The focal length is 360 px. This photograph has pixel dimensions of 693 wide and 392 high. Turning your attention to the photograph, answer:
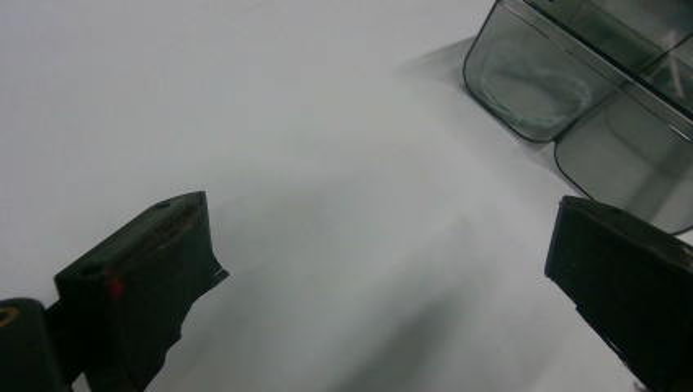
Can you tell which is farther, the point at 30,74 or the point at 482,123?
the point at 482,123

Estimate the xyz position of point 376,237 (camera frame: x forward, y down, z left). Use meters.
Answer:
(0.128, 0.015, -0.011)

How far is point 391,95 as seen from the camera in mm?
173

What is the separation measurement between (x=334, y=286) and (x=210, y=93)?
0.096m

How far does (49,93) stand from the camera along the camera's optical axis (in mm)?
132

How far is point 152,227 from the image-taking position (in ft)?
0.226

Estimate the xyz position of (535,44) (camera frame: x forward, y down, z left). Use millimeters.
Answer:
(148, -64, -79)

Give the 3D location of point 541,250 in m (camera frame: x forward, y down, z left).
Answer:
(0.141, 0.022, -0.078)

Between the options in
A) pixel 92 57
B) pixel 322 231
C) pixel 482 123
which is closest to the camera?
pixel 322 231

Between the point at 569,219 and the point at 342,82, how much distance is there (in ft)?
0.388

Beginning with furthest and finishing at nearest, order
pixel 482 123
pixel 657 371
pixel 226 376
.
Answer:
pixel 482 123 → pixel 226 376 → pixel 657 371

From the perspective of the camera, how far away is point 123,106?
0.136 meters

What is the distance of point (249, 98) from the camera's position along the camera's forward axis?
0.152 metres

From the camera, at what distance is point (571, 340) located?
12.2 centimetres

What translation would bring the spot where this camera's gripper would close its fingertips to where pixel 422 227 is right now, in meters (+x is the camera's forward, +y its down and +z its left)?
(0.021, 0.005, -0.019)

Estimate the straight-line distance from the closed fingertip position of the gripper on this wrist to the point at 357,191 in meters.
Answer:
0.026

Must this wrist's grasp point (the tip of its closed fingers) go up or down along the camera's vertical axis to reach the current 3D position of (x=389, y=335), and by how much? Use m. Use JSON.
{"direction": "down", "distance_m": 0.036}

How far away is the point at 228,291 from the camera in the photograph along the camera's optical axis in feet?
0.352

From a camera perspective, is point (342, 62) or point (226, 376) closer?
point (226, 376)

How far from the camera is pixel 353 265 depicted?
0.121 meters

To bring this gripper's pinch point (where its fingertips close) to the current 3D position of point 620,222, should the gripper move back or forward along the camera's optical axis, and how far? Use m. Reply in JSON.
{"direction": "back", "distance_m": 0.038}

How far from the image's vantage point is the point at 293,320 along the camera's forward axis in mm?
106

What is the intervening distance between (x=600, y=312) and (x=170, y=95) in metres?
0.158

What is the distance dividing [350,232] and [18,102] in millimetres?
129

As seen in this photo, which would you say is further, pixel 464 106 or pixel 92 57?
pixel 464 106

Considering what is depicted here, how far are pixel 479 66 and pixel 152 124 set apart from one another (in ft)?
0.484

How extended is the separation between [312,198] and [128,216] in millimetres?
61
